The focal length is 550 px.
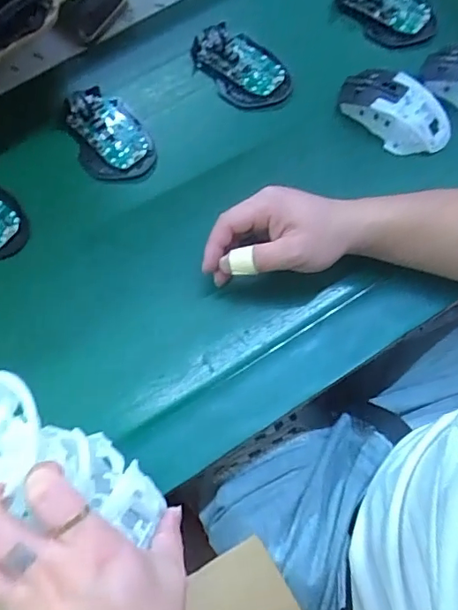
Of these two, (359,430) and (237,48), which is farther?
(237,48)

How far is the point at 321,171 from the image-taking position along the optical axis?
1.862 ft

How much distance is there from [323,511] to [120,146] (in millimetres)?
406

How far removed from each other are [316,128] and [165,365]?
0.29 meters

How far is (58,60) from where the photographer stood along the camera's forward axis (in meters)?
0.61

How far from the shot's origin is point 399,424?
1.677ft

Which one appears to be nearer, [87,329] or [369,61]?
[87,329]

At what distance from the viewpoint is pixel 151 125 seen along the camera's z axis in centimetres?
56.2

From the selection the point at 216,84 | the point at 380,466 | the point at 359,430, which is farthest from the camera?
the point at 216,84

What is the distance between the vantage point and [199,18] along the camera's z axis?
2.010ft

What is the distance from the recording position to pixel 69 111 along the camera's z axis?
0.57m

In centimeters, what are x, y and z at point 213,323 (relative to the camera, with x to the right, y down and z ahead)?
(-1.5, 1.7, 49.8)

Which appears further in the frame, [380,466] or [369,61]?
[369,61]

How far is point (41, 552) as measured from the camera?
10.62 inches

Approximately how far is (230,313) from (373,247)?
0.14 metres

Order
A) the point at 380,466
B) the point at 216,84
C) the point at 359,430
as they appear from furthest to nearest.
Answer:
the point at 216,84 > the point at 359,430 > the point at 380,466

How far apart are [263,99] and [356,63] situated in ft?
0.33

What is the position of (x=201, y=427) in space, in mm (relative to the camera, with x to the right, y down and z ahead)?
(-24, 106, 467)

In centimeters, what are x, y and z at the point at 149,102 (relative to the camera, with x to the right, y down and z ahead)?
(-8.4, -21.1, 57.3)

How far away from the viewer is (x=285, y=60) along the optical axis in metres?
0.58

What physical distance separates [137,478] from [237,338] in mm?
191

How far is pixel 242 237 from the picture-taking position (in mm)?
465

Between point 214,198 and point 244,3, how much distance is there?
0.24 m
